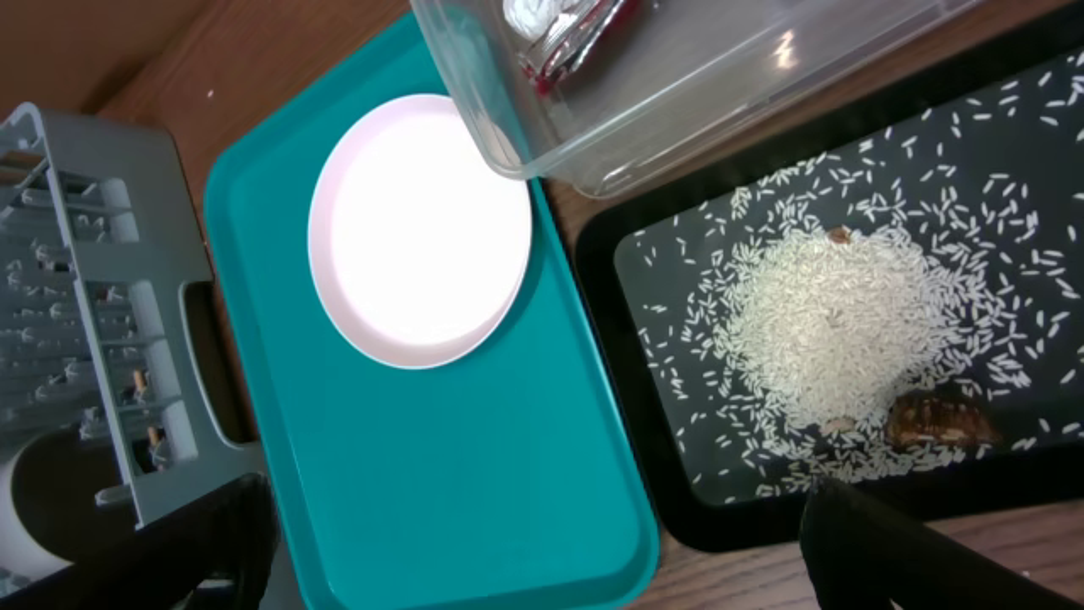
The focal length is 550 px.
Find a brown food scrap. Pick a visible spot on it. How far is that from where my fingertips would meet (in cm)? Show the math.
Where the fingertips would meet: pixel (535, 504), depth ≈ 9.5 cm
Brown food scrap: pixel (932, 417), depth ≈ 25.6 cm
Ahead = object depth − fingertip depth = 25.6 − 9.5 = 16.1 cm
Right of the fingertips ≈ 18.6 cm
Down from the fingertips ≈ 1.9 cm
Distance = √(ahead² + right² + down²) = √(16.1² + 18.6² + 1.9²) = 24.7 cm
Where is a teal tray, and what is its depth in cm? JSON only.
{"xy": [458, 480], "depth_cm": 38.6}
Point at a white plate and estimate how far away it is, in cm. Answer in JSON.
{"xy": [419, 219], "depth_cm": 39.3}
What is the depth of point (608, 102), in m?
0.339
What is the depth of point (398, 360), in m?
0.385
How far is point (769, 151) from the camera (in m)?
0.292
